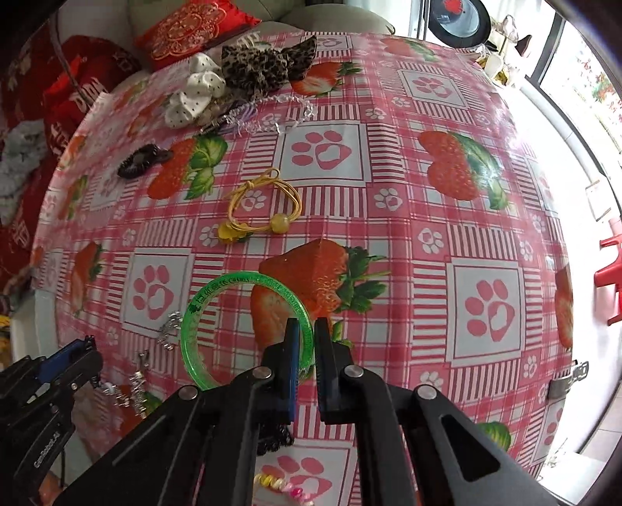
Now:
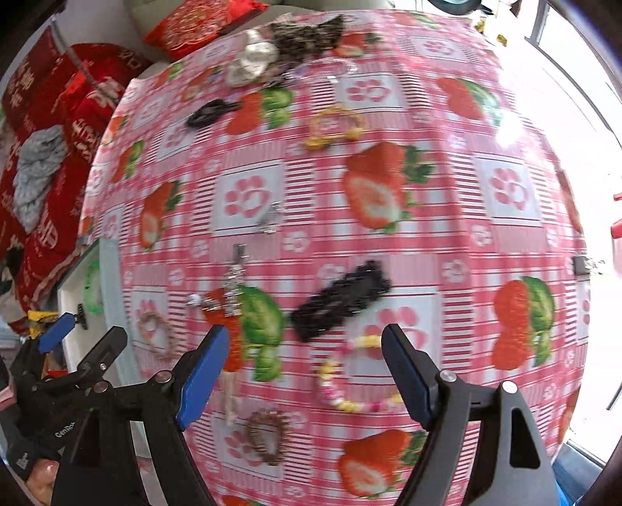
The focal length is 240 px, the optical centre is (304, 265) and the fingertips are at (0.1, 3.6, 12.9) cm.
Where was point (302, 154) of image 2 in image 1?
[214, 246]
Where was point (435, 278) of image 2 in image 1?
[352, 433]
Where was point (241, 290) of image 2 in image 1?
[144, 397]
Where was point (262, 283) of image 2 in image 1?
[162, 396]
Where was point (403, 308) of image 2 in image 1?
[308, 459]
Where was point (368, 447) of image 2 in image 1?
out of view
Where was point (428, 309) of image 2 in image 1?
[338, 462]
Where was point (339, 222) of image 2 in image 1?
[241, 352]
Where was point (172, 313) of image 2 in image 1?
[95, 395]
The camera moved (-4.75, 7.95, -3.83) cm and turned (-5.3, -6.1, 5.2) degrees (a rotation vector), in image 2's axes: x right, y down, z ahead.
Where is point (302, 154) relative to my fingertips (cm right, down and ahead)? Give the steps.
Same point in image 1: (214, 246)
Lens distortion: too large to triangulate
Depth ≈ 20.7 cm
Right of the camera ≈ -0.2 cm
Down from the camera ≈ -10.3 cm
From the fingertips = (right, down, depth) − fingertips = (-0.2, -10.3, 20.7) − (0.1, 3.6, 12.9) = (-0.3, -13.9, 7.8) cm
Between the fingers? no
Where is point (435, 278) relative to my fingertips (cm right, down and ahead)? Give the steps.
Same point in image 1: (352, 433)
Lens distortion: too large to triangulate
Depth ≈ 16.2 cm
Right of the camera ≈ 9.8 cm
Down from the camera ≈ 0.9 cm
From the fingertips = (right, down, depth) − fingertips = (9.8, 0.9, 16.2) − (0.1, 3.6, 12.9) = (9.7, -2.7, 3.3) cm
Between the fingers? no
